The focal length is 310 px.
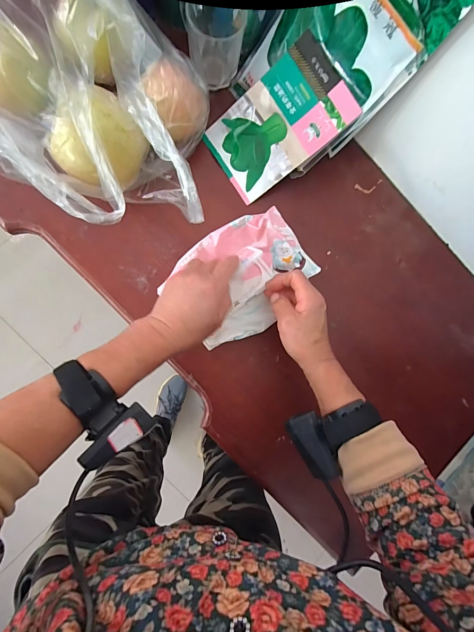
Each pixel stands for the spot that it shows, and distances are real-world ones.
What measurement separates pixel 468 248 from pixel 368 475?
14.76 inches

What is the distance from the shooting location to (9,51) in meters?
0.32

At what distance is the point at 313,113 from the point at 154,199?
234mm

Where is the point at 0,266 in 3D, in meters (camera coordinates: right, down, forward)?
(-0.810, -0.168, 1.064)

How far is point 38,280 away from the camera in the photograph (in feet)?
3.57

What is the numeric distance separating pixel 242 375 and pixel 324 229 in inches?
9.73

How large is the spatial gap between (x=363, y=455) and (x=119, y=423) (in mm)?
239

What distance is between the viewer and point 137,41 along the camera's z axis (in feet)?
1.00

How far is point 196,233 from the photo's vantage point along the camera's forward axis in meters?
0.44

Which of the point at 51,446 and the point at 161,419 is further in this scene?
the point at 161,419

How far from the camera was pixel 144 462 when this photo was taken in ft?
2.05

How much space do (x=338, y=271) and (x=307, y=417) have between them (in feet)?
0.75

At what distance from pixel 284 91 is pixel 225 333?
32.6 cm

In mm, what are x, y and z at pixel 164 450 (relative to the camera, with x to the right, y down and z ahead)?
(-198, 365, 844)

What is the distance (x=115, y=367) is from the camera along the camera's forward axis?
0.29 m

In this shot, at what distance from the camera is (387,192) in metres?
0.47

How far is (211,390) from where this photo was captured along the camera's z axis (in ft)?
1.43

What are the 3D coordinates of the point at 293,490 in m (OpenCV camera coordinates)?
(0.080, 0.247, 0.440)

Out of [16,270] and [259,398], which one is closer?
[259,398]

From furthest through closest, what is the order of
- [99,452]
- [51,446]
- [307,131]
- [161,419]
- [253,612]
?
[161,419]
[307,131]
[99,452]
[51,446]
[253,612]

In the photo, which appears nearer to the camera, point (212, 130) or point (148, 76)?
point (148, 76)

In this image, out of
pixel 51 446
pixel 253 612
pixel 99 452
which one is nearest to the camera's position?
pixel 253 612

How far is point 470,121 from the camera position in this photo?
34.7 centimetres
